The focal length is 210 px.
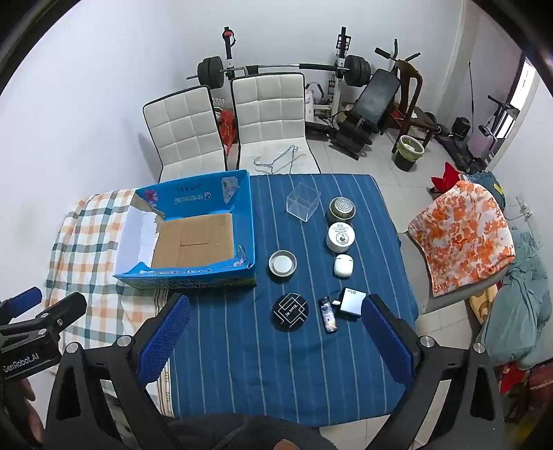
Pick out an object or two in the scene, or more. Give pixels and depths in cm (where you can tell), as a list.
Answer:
- clear plastic cube (303, 206)
- charger block (351, 302): 46.6 cm
- empty blue cardboard box (244, 215): 52.0 cm
- white earbud case (343, 266): 51.9 cm
- white jar (340, 237): 53.7 cm
- barbell rack (317, 67): 148.8 cm

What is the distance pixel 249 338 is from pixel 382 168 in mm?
1895

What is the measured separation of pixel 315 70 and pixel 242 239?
211.0 centimetres

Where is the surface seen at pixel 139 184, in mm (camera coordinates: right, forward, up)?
(-912, 1206, 357)

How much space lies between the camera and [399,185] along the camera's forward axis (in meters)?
1.648

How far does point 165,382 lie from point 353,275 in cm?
56.4

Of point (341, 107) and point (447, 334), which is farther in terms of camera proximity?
point (341, 107)

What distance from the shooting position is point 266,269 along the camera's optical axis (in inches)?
21.21

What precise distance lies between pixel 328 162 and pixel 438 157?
1.530m

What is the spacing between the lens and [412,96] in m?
1.397

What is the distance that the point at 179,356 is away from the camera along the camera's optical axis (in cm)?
43.3

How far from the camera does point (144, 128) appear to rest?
1.154m

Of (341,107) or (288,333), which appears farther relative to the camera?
(341,107)

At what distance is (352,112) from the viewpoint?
1.563 metres

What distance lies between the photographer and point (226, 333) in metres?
0.464

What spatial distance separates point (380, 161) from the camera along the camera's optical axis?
1792 mm

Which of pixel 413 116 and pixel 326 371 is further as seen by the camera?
pixel 413 116

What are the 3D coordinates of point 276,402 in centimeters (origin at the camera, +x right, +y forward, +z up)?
(0.4, 38.4, -37.5)
